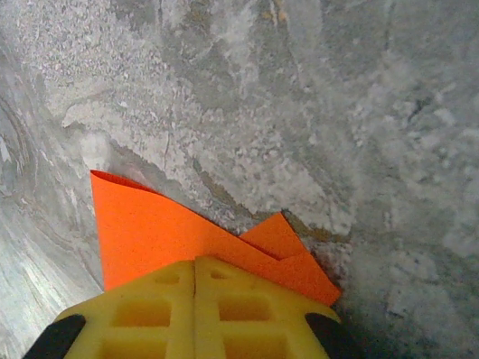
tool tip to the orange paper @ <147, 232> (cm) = 2.4
